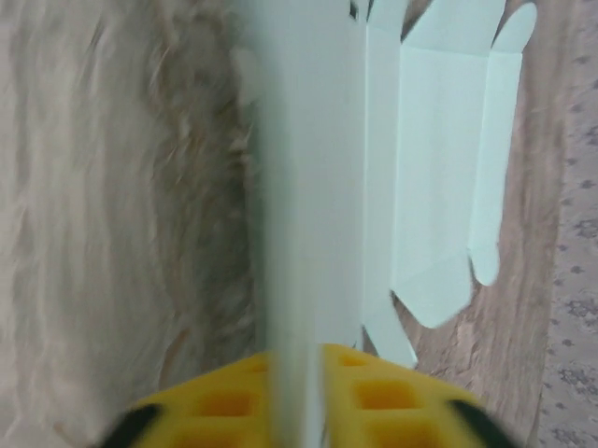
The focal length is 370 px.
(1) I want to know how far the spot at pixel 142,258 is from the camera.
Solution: 0.129 m
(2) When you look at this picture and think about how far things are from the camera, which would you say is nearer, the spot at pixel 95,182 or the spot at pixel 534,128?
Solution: the spot at pixel 95,182
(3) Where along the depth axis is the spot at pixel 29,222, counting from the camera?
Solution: 0.106 m
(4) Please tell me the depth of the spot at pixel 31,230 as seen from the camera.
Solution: 0.106 m
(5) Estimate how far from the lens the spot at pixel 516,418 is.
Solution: 0.462 m
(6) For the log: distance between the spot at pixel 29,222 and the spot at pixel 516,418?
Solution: 0.562 m
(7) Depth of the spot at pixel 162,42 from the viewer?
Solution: 0.121 m
